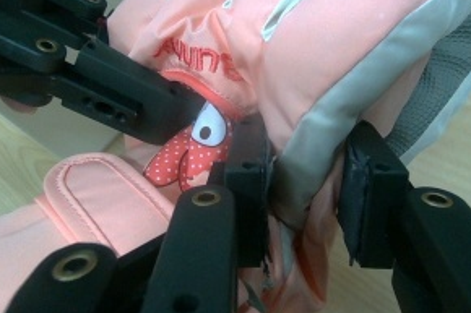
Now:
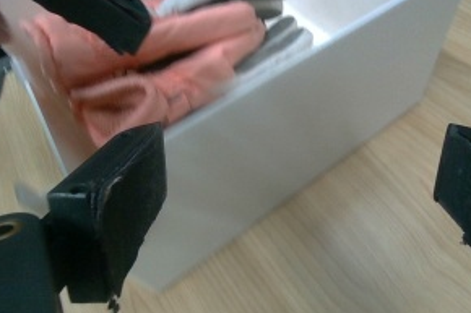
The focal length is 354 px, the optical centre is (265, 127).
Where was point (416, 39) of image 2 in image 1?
out of view
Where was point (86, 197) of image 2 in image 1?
on the gripper
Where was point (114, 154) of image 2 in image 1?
on the gripper
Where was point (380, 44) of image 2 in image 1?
out of view
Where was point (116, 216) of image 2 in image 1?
on the gripper
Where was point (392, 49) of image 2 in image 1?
out of view
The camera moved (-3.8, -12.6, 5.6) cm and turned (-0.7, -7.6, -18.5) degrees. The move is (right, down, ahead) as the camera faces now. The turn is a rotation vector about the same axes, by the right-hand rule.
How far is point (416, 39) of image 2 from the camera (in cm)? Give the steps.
Same point in image 1: out of view, so can't triangulate
Depth by eye ≈ 23.9 cm
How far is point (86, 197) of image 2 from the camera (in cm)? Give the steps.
Same point in image 1: it moves with the camera, so can't triangulate
Depth by eye ≈ 6.1 cm
